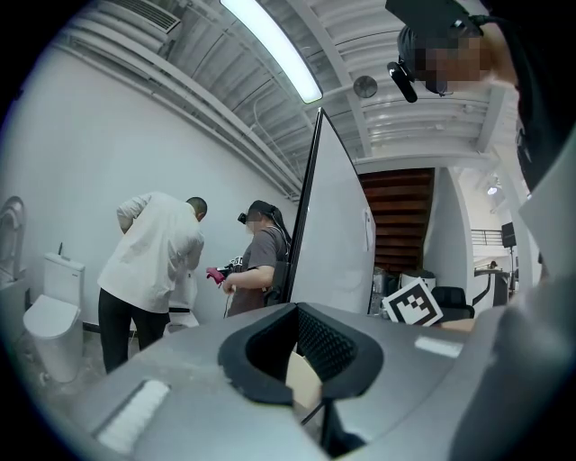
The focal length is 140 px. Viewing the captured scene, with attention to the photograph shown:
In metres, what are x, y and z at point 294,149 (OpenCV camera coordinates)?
(0.064, -1.251, 1.851)

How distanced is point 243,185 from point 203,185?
58.6 centimetres

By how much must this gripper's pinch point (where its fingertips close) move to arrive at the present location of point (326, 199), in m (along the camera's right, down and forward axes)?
(0.094, -0.147, 0.265)

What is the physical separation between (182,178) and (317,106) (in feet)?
5.788

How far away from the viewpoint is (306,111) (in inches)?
50.77

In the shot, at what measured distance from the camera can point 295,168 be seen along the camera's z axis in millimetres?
2198

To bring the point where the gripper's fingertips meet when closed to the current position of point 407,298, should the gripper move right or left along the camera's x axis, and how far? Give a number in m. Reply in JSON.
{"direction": "right", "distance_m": 0.151}

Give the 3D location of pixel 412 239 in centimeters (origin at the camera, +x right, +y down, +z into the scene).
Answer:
(223.9, 12.7, 199.5)

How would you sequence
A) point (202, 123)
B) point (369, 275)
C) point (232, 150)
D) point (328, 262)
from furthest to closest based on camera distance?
point (232, 150) → point (202, 123) → point (369, 275) → point (328, 262)

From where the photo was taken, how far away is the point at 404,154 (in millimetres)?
1199

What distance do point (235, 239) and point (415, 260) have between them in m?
3.295

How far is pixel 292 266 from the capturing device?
0.260 meters

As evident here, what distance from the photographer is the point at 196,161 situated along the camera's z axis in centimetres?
139.3

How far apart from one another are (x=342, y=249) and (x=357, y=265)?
0.263 metres

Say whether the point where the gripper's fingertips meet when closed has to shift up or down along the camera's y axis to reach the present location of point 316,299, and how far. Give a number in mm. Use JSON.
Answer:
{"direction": "down", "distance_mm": 119}

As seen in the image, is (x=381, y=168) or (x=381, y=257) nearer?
(x=381, y=168)

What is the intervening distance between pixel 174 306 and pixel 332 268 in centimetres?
139.3

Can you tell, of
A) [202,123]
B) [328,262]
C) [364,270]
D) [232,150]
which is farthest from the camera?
[232,150]

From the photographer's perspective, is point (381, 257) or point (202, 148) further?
point (381, 257)

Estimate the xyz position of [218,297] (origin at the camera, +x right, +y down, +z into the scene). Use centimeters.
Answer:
(-93.2, 84.6, 153.3)

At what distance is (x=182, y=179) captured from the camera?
4.195 ft

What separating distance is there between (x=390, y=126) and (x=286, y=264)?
6.459 feet

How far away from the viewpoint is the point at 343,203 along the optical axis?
0.490m

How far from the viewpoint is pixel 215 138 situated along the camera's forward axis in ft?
5.097

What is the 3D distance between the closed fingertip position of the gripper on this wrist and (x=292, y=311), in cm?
1.8

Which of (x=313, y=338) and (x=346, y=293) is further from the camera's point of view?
(x=346, y=293)

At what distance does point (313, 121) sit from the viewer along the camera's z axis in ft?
4.567
